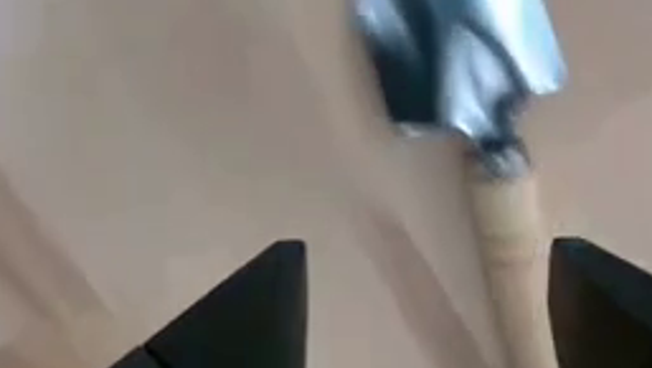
Please tell me the depth of the trowel located at 452,34 as seen from the camera. Report lengths in cm. Answer: 20.5 cm
distance pixel 178,92 and the trowel located at 452,34
Report lengths in cm. Answer: 6.9 cm
Camera-to-pixel 419,156 range? Report lengths in cm. Answer: 21.3 cm
Need depth of pixel 422,148 from the camera. Report lengths in cm. Answer: 21.3 cm
What's the depth to pixel 143,3? Report lengths in cm. Answer: 19.1 cm
Need depth of pixel 178,92 from the camera. Report lengths in cm. Answer: 19.9 cm
So how far away from us is pixel 407,85 in this picture? Report lengths in cm. Answer: 20.7 cm
